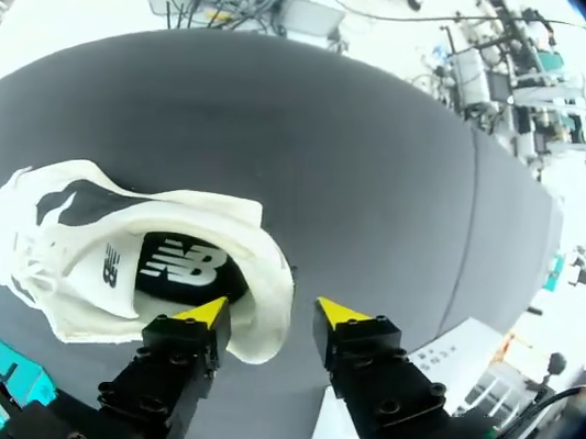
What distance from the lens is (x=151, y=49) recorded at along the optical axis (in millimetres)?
135

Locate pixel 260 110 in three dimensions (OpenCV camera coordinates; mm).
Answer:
(-26, -91, 177)

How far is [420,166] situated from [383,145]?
64 mm

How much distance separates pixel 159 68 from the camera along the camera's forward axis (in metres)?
0.143

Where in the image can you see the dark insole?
[179, 266]

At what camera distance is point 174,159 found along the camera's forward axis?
0.536ft

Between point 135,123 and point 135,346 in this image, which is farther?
point 135,346

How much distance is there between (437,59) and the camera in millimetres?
1138

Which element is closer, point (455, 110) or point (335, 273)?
point (335, 273)

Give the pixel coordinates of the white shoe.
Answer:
(131, 261)

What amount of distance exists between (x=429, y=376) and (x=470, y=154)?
348 millimetres

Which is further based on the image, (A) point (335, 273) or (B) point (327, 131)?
(A) point (335, 273)

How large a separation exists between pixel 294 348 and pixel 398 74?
1.448 meters

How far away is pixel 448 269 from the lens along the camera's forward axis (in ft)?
0.976

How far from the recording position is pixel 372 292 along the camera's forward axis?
0.819ft

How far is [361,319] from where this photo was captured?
9.1 centimetres

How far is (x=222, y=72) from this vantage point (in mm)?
161

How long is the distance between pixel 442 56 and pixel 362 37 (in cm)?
79.9

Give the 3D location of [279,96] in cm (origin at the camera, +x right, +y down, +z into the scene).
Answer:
(-1.0, -10.6, 18.0)
